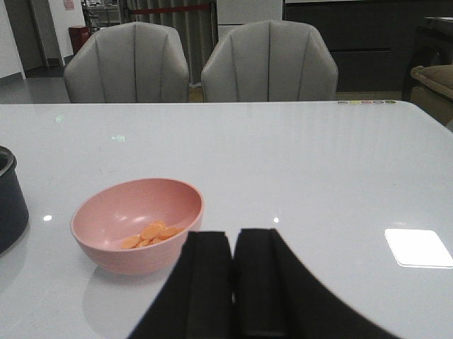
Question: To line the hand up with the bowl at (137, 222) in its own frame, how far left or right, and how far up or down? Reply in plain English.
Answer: In the gripper frame, pointing the fingers straight at the bowl at (137, 222) calls for a shift of 10.9 cm to the left and 14.5 cm down.

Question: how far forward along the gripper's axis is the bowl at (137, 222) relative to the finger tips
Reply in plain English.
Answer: Ignoring sideways offset, the bowl at (137, 222) is ahead of the fingertips along the tool axis by 26.6 cm.

